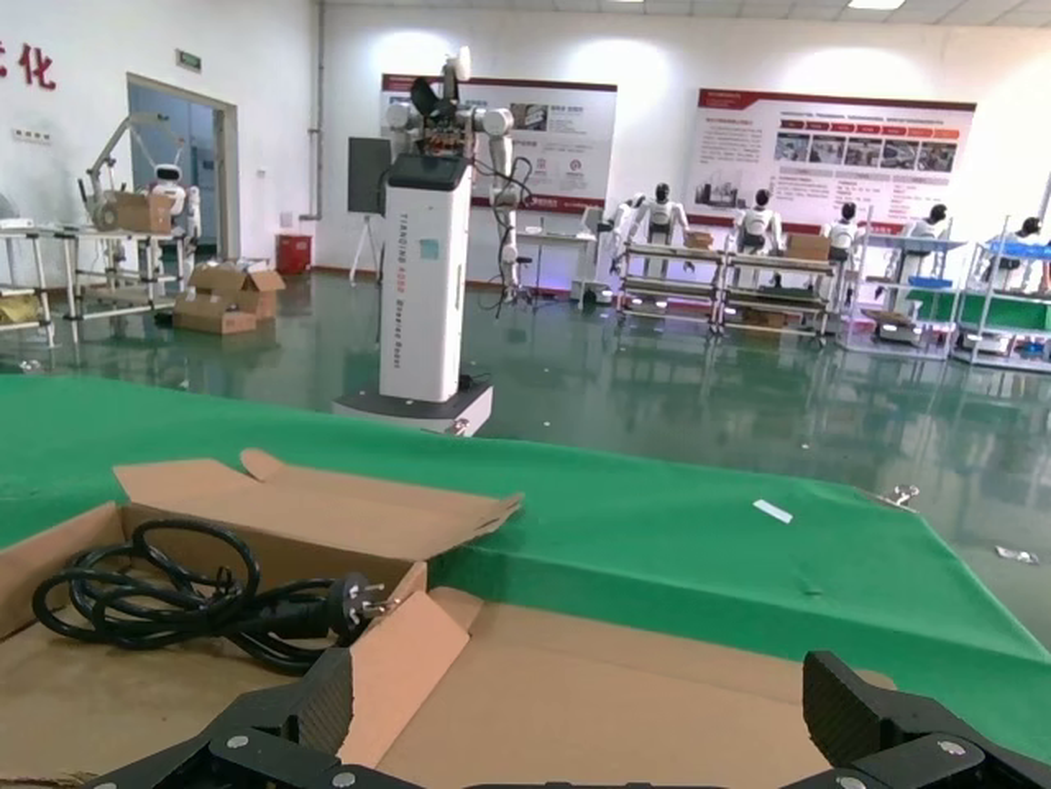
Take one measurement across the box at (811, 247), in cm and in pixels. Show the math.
True size ≈ 38.0 cm
Edge pixels: (786, 244), (830, 250)
Apparent size = √((830 - 786)² + (250 - 244)²) = 44 px
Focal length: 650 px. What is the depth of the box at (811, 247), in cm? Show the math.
Depth = focal length · true size / apparent size = 650 · 38.0 / 44 = 561.4 cm
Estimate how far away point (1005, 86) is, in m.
5.605
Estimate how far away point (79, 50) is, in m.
4.669
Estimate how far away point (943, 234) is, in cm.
570.2
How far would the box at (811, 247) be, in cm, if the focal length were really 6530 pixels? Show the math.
Depth = focal length · true size / apparent size = 6530 · 38.0 / 44 = 5639.5 cm
